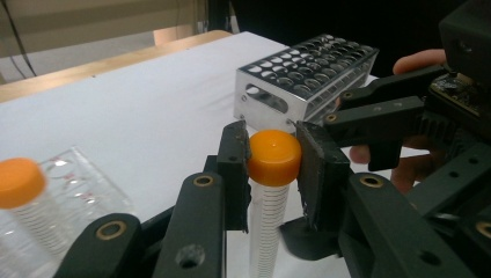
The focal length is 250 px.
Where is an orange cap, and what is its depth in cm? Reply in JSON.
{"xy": [22, 182], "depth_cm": 10.6}
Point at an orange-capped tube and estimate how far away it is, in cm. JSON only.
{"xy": [273, 165], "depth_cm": 9.3}
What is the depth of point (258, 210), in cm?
10.3
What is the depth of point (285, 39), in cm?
132.9
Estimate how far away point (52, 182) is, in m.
0.168
